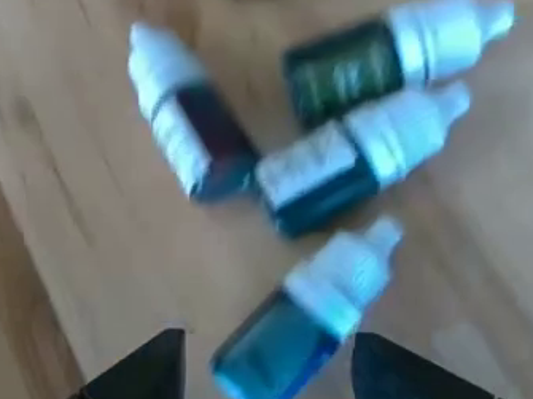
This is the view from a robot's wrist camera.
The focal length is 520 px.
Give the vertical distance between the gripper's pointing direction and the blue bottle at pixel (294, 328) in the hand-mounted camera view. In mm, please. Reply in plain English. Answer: Offset is 7 mm up.
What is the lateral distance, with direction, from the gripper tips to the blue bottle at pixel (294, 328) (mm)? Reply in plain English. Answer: It comes to 3 mm right.
